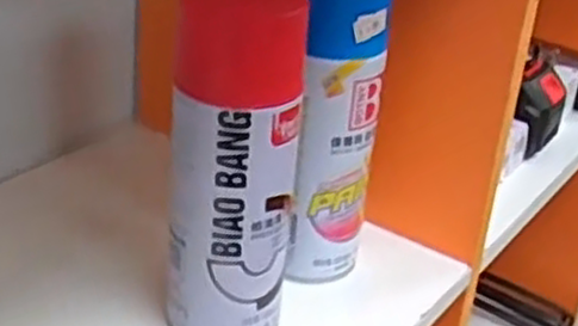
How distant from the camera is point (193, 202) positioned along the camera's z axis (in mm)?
457

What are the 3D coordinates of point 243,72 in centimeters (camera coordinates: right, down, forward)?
(-2.2, -4.3, 42.8)

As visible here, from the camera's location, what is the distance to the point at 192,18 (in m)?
0.428

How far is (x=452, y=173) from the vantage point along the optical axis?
581 millimetres

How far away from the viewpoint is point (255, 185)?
447mm

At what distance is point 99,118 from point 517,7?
33.6 centimetres

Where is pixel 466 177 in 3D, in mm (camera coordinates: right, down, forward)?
(115, 9, 576)

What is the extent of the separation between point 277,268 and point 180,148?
0.089 m

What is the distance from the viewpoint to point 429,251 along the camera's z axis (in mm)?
597

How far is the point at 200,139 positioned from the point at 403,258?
212 mm

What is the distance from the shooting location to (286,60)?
0.435 m

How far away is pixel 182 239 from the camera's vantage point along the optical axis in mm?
472

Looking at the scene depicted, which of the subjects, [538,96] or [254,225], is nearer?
[254,225]

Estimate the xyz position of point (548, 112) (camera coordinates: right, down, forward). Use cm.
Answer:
(21.3, -4.1, 72.6)

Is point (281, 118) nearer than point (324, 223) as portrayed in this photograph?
Yes

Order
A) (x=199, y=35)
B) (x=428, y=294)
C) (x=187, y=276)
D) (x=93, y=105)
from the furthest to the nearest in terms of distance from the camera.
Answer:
(x=93, y=105) → (x=428, y=294) → (x=187, y=276) → (x=199, y=35)

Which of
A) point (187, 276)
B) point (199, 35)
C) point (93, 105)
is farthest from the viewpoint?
point (93, 105)

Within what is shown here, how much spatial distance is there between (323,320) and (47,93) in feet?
0.881

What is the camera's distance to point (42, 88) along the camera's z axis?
2.196 ft

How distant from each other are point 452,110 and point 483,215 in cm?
7.2

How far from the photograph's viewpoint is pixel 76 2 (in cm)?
65.9

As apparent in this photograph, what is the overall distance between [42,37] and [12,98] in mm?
49

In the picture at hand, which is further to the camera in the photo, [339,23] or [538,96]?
[538,96]
